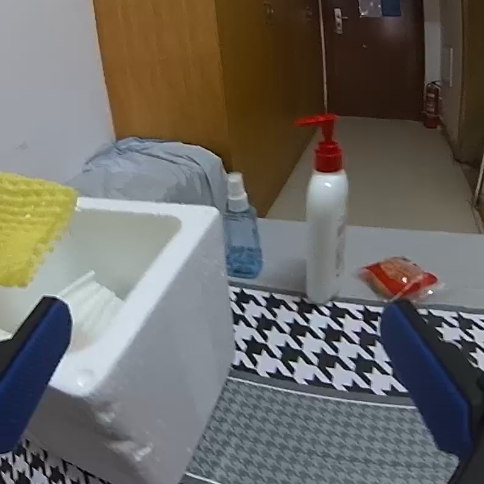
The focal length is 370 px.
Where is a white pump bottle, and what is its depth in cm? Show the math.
Pixel: (325, 230)
Opposite edges: (305, 209), (347, 207)
Size in pixels = √((347 - 305)² + (209 - 207)²) = 42 px
Physical size ≈ 4.2 cm
Distance from the camera = focal length · physical size / size in pixels = 370 · 4.2 / 42 = 37.0 cm
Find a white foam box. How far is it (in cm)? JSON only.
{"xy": [158, 364], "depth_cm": 18.9}
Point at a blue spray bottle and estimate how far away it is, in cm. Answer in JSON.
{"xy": [241, 233], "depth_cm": 43.5}
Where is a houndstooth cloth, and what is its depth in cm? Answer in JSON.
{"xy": [316, 388], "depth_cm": 29.2}
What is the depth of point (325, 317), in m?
0.372
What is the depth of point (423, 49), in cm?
311.4
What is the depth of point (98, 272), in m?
0.322
